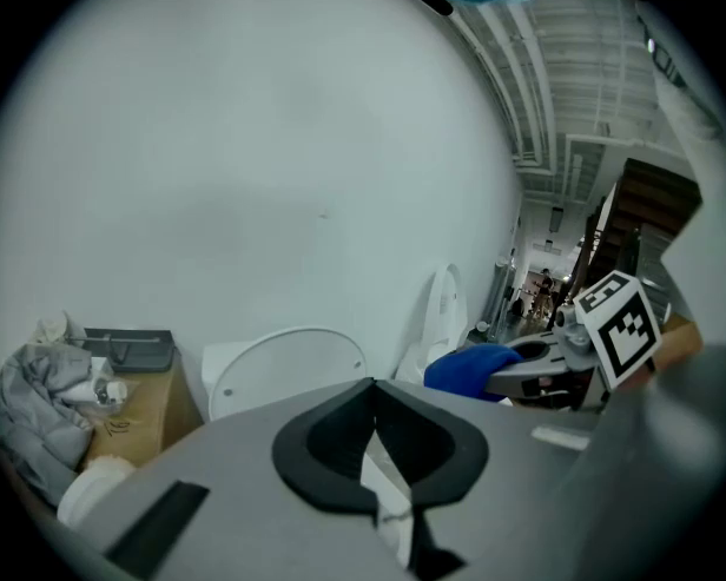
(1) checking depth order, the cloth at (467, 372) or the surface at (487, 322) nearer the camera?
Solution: cloth at (467, 372)
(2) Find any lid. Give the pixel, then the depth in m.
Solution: (283, 362), 0.301 m
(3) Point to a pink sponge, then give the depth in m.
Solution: No pink sponge in view
